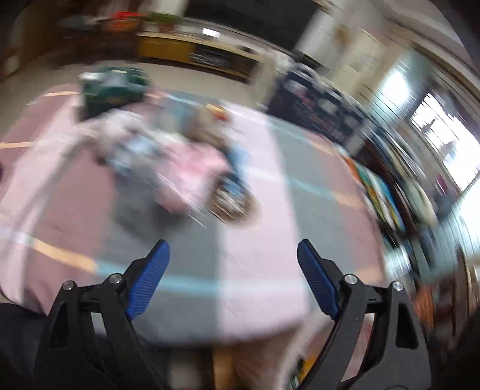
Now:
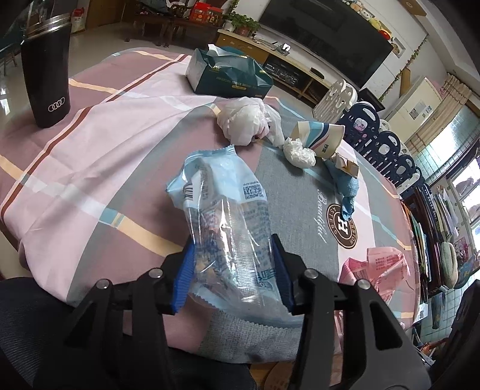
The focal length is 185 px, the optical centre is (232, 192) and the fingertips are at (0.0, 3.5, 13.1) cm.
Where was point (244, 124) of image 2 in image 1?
[107, 139]
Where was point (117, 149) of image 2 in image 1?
[28, 194]
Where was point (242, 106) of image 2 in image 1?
[104, 123]
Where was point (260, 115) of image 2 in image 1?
[116, 127]
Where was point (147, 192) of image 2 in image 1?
[50, 219]
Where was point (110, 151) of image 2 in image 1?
[25, 197]
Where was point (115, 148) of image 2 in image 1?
[27, 194]
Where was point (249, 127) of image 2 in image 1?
[110, 141]
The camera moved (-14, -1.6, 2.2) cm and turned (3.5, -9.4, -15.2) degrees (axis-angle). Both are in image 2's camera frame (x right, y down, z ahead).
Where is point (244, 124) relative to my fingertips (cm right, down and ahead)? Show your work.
Same point in image 1: (107, 139)
Lens distortion: too large to triangulate
Estimated depth ≈ 22.9 cm
Right of the camera ≈ 1.6 cm
Down from the camera ≈ -9.0 cm
From the fingertips = (right, down, depth) - fingertips = (1.6, -9.0, 22.9) - (0.0, 3.5, 13.1) = (1.6, -12.5, 9.8) cm
Between the fingers? no
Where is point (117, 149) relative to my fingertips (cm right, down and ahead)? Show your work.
Same point in image 1: (28, 194)
Lens distortion: too large to triangulate
Estimated depth ≈ 15.6 cm
Right of the camera ≈ -11.6 cm
Down from the camera ≈ -4.3 cm
From the fingertips = (right, down, depth) - fingertips = (-11.6, -4.3, 15.6) - (0.0, 3.5, 13.1) = (-11.6, -7.8, 2.5) cm
Between the fingers? no
